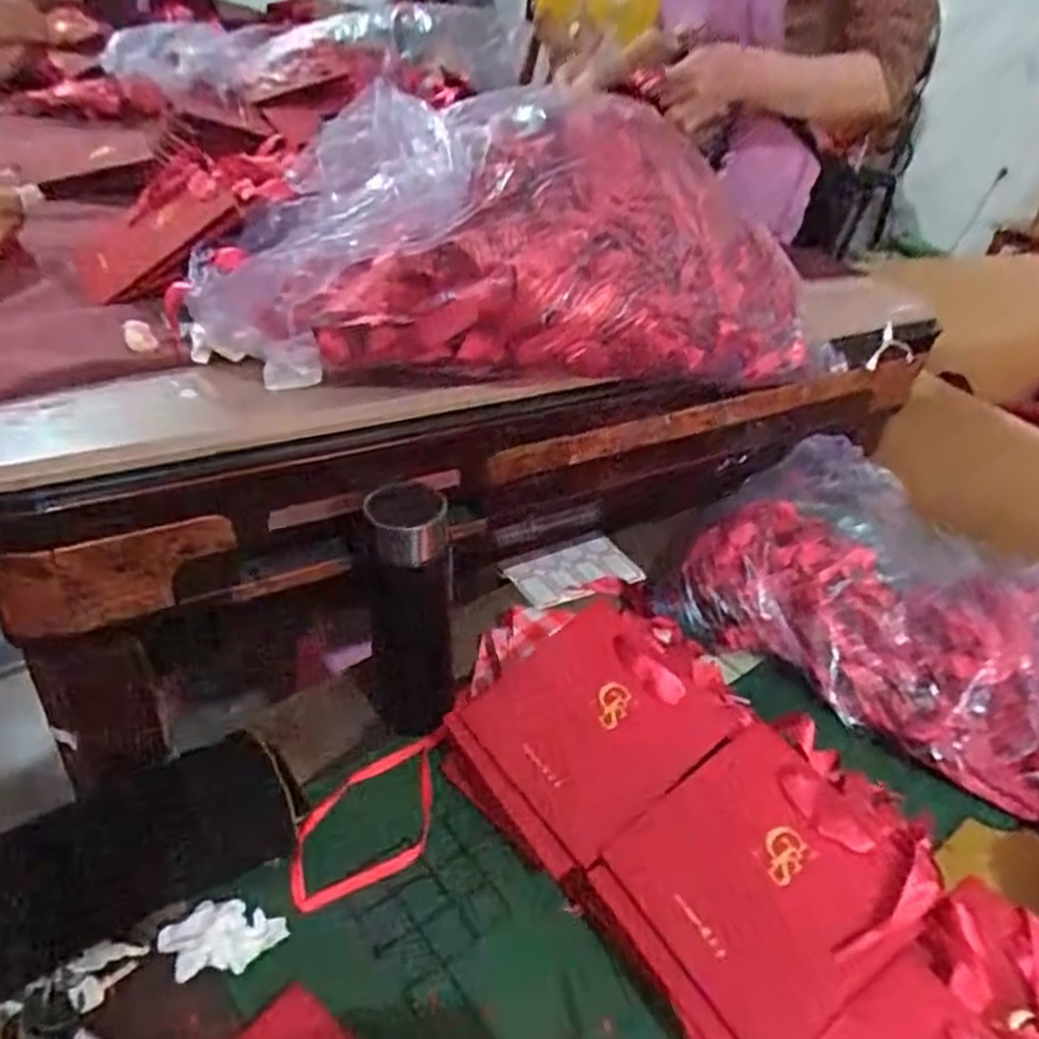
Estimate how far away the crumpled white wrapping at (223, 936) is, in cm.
47.2
